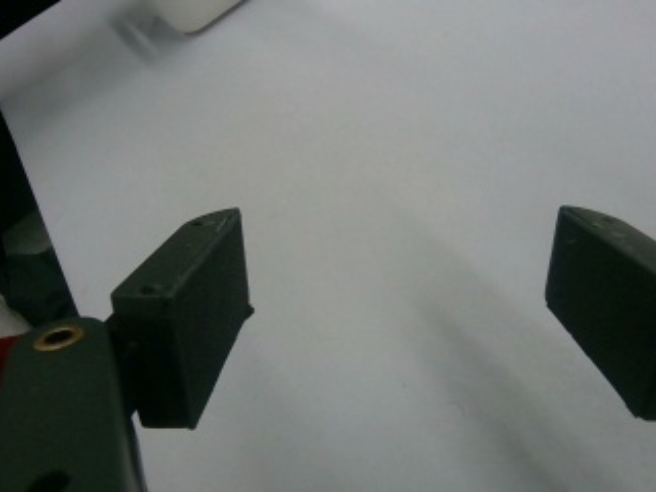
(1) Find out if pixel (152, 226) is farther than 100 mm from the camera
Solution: yes
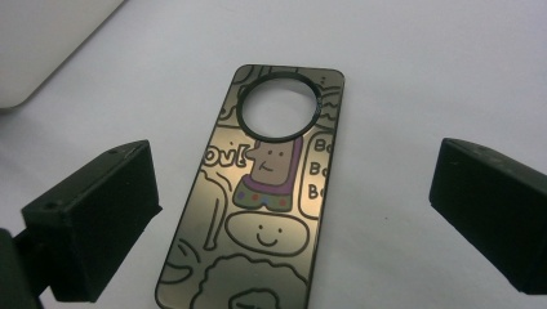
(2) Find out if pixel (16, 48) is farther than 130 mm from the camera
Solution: yes
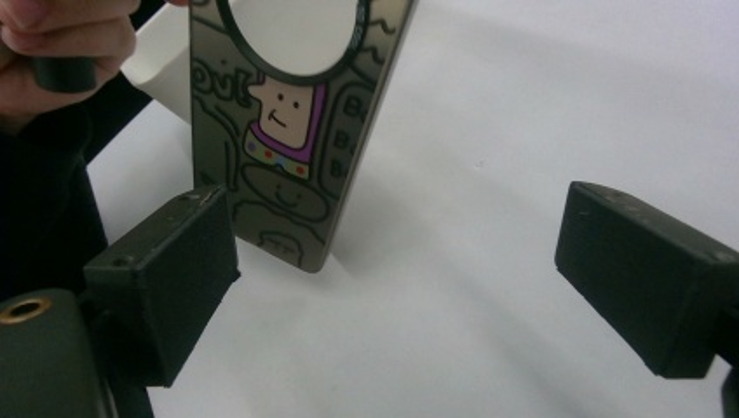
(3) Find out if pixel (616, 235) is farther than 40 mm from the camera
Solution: yes
